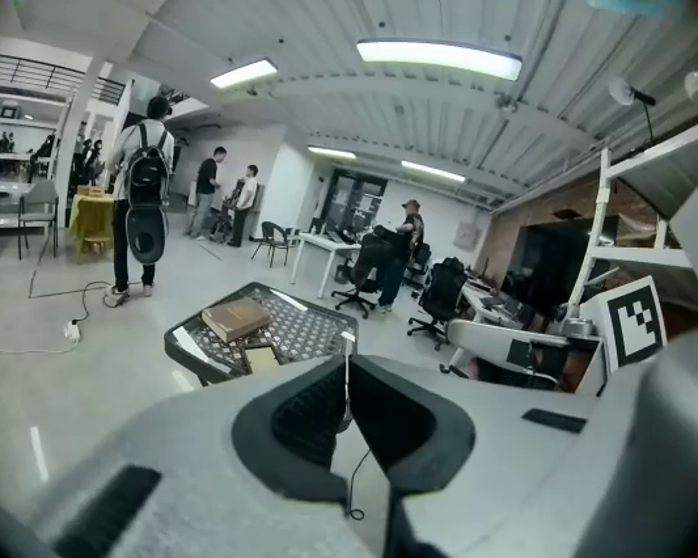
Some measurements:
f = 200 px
- Along the viewing direction, how far away is the spot at (476,118), in m? Answer in a sentence.
- It's 1.74 metres away.
- Could you estimate how far the spot at (312,152) is from the camera, in m? Answer in a sentence.
- It's 4.42 metres away.
- Kindly provide the distance between the spot at (500,212) and the spot at (216,284). I need it in m. Tell me briefly.
- About 5.59 metres apart.
- Camera distance of the spot at (291,195), in m? Answer in a sentence.
- The depth is 4.48 metres.
